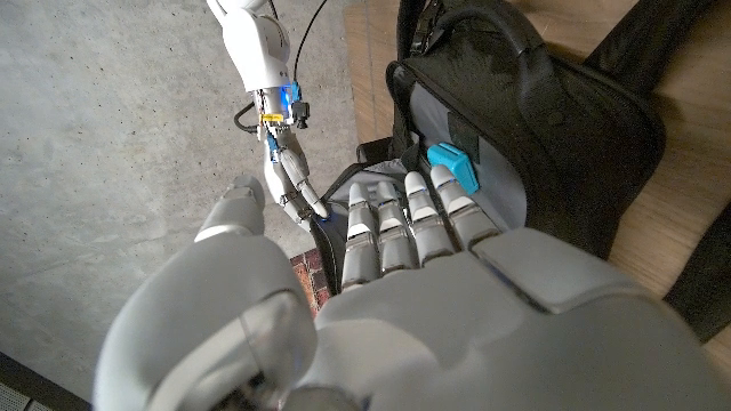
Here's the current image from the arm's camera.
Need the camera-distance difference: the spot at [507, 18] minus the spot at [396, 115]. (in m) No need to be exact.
-0.24m
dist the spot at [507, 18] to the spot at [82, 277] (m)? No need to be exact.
1.44m
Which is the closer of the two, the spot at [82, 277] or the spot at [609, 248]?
the spot at [609, 248]
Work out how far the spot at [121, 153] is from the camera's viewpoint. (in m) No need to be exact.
0.82m
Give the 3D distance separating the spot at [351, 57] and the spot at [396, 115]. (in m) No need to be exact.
0.56m
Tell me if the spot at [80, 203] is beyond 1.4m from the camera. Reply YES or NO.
NO
